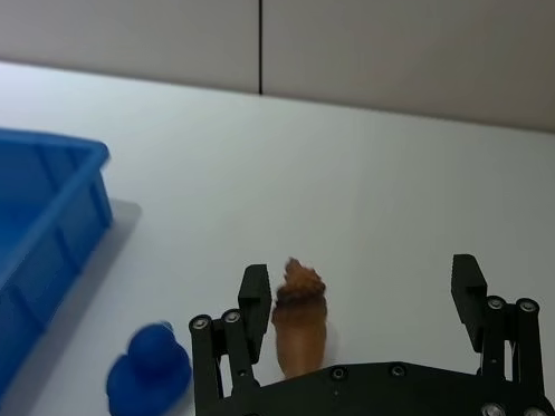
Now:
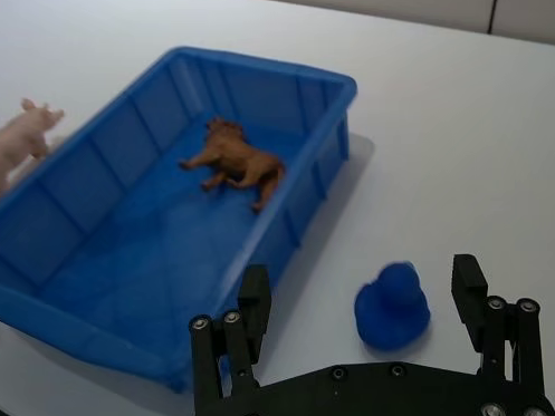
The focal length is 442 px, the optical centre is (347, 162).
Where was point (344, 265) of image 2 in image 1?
[101, 342]
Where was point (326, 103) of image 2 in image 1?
[76, 168]
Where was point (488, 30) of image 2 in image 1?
[259, 90]
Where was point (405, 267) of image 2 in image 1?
[160, 327]
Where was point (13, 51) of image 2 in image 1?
out of view
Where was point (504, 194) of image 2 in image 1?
[271, 240]
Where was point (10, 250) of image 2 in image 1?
out of view
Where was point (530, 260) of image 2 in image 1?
hidden
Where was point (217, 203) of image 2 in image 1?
out of view
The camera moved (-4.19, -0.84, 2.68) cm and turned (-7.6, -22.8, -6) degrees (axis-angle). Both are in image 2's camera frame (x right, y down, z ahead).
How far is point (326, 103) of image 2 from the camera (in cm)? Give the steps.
Same point in image 1: (76, 168)
Lens distortion: small
Without the rotation = (76, 168) rotated by (7.6, 22.8, 6) degrees = (281, 95)
Disparity in x = 281 − 326 = -45 px
Pixels from centre = 281 − 347 = -66 px
Depth = (focal length × move right − pixels from centre × move ahead) ÷ disparity = (442 × (-4.19) − (-66) × 2.68) ÷ (-45) = (-1851.98 − (-176.88)) ÷ (-45) = -1675.1 ÷ (-45) = 37.2 cm
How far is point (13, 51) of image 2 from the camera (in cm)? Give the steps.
Same point in image 1: out of view, so can't triangulate
Depth ≈ 54.6 cm
